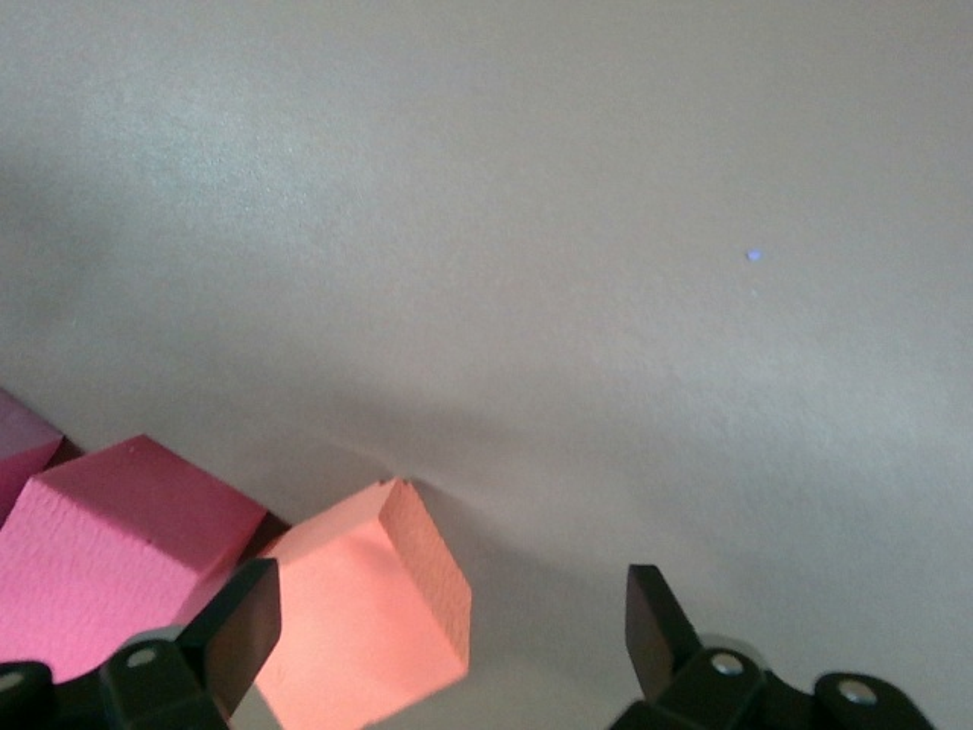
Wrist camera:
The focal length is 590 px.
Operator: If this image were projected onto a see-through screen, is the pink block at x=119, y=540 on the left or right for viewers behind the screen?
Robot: Right
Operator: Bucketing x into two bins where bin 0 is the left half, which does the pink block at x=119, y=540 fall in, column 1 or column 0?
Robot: Column 0
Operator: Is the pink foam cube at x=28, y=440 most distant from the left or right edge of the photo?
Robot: Right
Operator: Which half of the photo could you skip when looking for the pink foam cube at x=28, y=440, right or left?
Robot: Right
